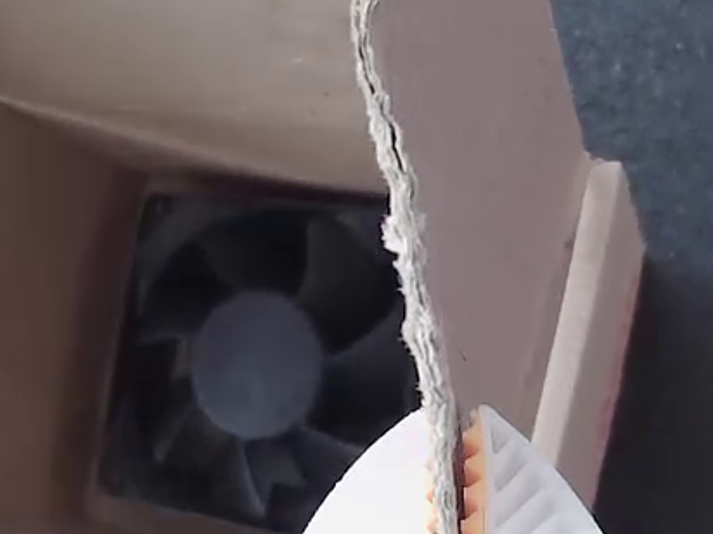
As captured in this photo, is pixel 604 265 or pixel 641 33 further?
pixel 641 33

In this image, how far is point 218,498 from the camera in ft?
0.874

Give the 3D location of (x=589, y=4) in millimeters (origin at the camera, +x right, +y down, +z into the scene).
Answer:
(71, -82, 280)

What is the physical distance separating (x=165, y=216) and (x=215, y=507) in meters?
0.087

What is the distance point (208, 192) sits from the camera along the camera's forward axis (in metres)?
0.277

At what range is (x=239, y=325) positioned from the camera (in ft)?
0.853

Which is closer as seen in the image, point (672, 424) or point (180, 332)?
point (672, 424)

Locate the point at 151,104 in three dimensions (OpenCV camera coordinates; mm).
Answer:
(-51, -40, 225)

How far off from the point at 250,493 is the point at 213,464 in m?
0.014

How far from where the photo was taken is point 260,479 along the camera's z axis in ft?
0.856

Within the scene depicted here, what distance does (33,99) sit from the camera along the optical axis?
23.8 cm

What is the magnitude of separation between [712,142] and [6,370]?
0.701 ft

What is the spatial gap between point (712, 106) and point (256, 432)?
160mm

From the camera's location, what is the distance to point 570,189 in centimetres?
17.4

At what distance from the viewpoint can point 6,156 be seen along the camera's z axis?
0.246m

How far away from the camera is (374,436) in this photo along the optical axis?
257 mm

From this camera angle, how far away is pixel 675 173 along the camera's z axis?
0.261 metres

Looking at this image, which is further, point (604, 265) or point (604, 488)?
point (604, 488)

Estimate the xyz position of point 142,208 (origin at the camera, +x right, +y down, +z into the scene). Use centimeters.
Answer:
(-6.7, -1.8, 28.9)

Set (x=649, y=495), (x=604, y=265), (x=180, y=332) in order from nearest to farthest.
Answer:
(x=604, y=265), (x=649, y=495), (x=180, y=332)

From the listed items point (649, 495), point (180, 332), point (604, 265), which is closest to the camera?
point (604, 265)

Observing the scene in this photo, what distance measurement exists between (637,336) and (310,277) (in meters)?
0.092

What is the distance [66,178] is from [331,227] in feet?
0.264
